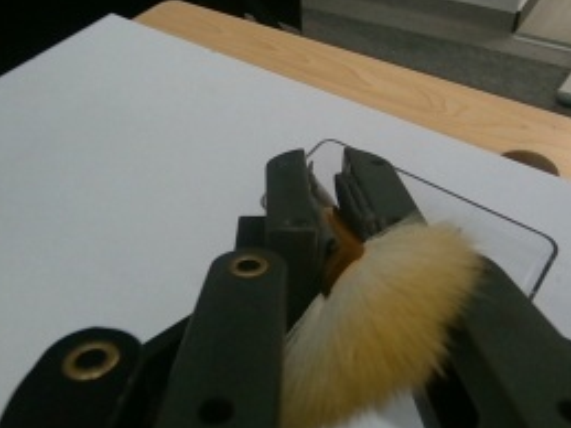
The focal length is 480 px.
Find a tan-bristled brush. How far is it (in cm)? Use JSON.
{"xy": [369, 336], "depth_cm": 6.7}
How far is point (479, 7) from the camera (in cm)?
170.8
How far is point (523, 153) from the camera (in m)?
0.414
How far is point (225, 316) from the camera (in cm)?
6.2
